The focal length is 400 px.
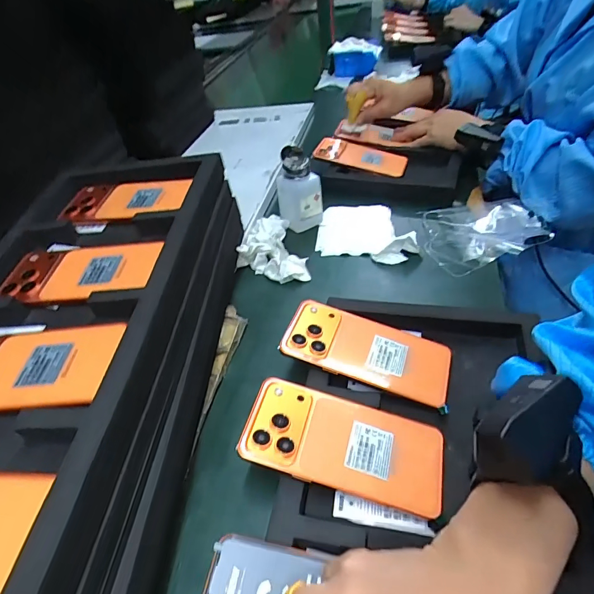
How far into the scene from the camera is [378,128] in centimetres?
69.1

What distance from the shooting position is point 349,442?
1.098 ft

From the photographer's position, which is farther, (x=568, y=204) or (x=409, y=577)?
(x=568, y=204)

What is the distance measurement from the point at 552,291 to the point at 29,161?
924 millimetres

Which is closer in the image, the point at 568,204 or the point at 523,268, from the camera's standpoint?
the point at 568,204

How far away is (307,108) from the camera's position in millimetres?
799

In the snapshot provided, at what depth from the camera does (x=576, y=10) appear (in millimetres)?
550

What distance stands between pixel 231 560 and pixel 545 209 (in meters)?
0.554

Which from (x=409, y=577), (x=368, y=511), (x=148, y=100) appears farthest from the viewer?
(x=148, y=100)

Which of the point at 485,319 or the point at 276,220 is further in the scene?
the point at 276,220

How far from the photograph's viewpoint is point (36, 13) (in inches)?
21.06

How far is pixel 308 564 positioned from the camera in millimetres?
266

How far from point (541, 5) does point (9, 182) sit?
94.9 centimetres

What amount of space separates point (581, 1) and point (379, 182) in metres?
0.357

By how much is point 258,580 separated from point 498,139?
1.993ft

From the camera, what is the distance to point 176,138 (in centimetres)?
82.4

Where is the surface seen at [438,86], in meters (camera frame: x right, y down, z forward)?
(0.239, -0.355, 0.670)

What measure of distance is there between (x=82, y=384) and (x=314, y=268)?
32.5cm

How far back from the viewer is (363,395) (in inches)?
14.68

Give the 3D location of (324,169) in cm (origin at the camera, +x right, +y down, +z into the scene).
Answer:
(4.6, -21.1, 65.5)

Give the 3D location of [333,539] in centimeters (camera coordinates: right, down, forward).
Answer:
(2.7, 17.6, 28.8)

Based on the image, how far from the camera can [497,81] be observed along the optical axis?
0.680m

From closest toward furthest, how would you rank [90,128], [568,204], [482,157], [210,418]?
[210,418] → [568,204] → [482,157] → [90,128]
